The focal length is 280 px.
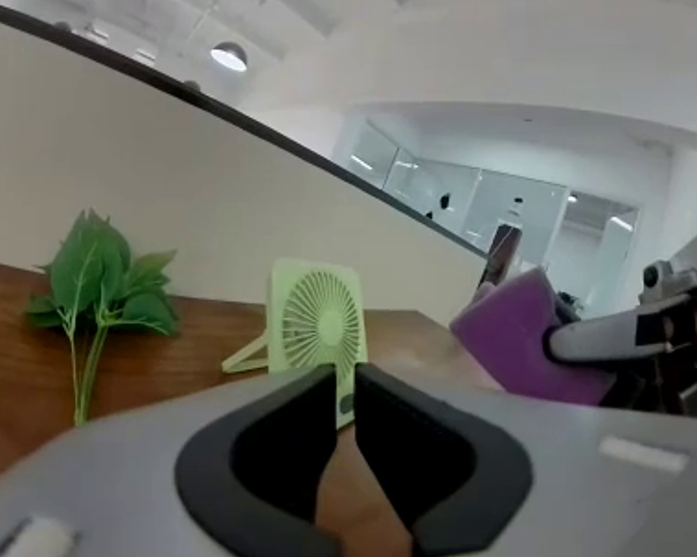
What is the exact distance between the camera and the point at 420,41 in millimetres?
2238

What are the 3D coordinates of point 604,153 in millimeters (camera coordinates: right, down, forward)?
(3081, -1371, 2365)

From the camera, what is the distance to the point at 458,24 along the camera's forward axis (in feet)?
6.318

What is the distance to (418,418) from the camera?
7.4cm

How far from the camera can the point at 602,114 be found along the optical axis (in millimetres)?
1233

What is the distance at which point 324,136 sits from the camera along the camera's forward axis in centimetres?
337.3

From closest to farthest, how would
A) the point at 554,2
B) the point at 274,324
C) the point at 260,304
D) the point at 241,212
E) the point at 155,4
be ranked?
1. the point at 274,324
2. the point at 241,212
3. the point at 260,304
4. the point at 554,2
5. the point at 155,4

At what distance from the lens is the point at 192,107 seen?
275 millimetres

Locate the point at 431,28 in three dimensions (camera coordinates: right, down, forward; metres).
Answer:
(0.889, -2.626, 2.146)

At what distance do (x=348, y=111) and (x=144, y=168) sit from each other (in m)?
3.524

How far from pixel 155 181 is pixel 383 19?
13.217 ft

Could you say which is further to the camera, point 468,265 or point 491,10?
point 491,10

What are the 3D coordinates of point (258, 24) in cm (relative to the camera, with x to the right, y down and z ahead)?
(-150.2, -399.6, 320.4)

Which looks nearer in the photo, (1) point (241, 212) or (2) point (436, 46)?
(1) point (241, 212)

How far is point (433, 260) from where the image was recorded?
2.719 feet

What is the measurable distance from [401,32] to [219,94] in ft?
13.366

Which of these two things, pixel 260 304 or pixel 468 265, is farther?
pixel 468 265

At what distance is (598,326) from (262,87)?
245.03 inches

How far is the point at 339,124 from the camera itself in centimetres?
320.5

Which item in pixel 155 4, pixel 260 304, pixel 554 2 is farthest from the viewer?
pixel 155 4

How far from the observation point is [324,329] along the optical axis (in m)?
0.268

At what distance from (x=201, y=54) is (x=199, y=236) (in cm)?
615.6

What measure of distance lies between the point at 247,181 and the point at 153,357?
25.5 cm
